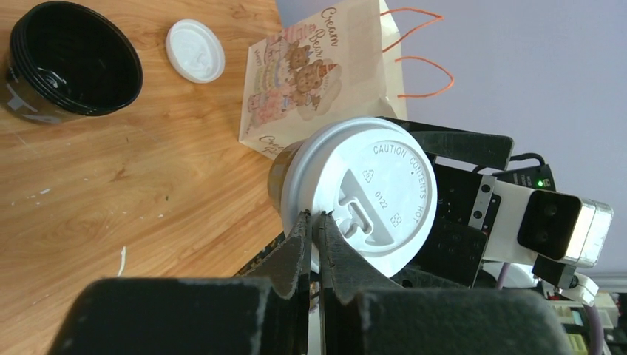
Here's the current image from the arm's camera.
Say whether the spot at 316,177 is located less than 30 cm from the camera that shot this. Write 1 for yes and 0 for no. 1
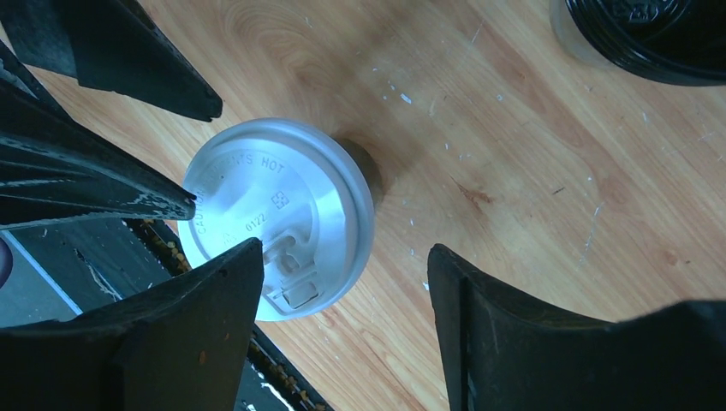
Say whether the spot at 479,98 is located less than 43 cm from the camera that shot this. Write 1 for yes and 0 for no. 1
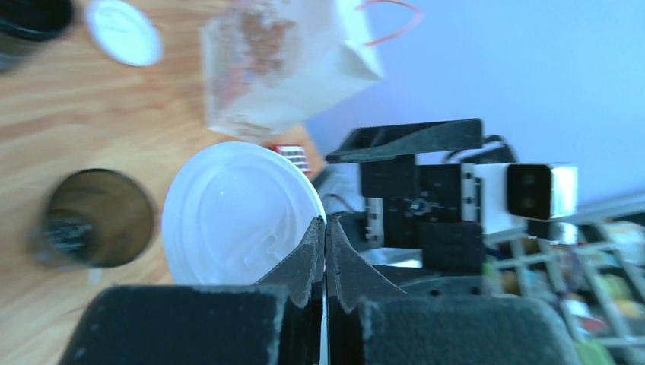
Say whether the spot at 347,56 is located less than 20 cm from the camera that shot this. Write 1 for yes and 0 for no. 0
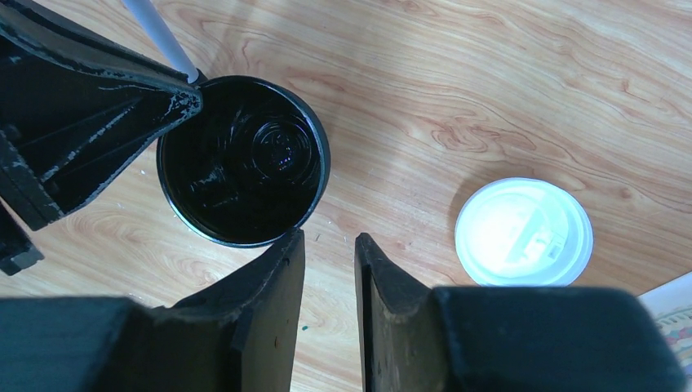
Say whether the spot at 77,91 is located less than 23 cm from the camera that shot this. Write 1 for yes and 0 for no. 1
